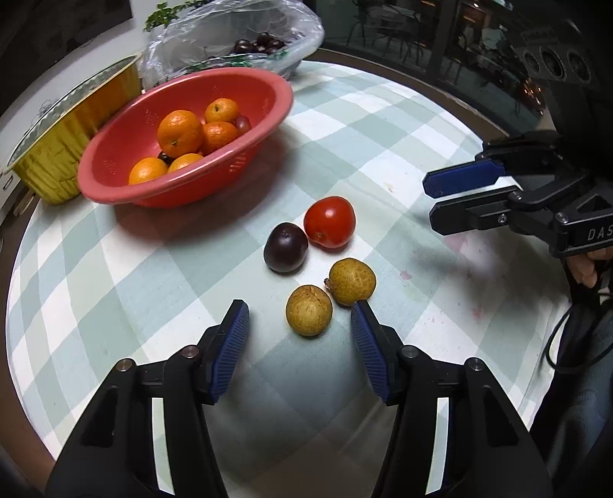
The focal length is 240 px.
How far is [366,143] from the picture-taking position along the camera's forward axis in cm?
21.5

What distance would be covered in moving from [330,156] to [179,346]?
0.630ft

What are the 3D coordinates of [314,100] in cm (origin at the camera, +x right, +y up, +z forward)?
(2.0, 18.4, 25.9)

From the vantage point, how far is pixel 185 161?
15.1cm

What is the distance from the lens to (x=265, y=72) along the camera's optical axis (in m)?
0.184

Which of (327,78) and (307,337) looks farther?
(327,78)

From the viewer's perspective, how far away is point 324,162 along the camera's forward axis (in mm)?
196

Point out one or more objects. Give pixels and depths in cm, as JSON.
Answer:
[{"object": "dark plum", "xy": [285, 247], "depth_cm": 13.1}, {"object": "red tomato", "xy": [329, 221], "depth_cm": 13.6}, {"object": "red bowl", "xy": [127, 130], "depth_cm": 17.6}]

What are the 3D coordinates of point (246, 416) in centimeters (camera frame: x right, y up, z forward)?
(-2.9, -9.4, 10.3)

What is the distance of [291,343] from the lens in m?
0.125

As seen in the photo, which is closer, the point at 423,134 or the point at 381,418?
the point at 381,418

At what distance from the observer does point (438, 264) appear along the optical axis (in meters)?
0.150

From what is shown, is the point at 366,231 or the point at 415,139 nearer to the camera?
the point at 366,231

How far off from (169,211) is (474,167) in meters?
0.225

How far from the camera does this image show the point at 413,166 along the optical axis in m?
0.201

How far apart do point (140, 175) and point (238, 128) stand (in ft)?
0.341

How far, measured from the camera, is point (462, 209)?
0.321 feet

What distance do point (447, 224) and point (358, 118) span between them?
7.60 inches
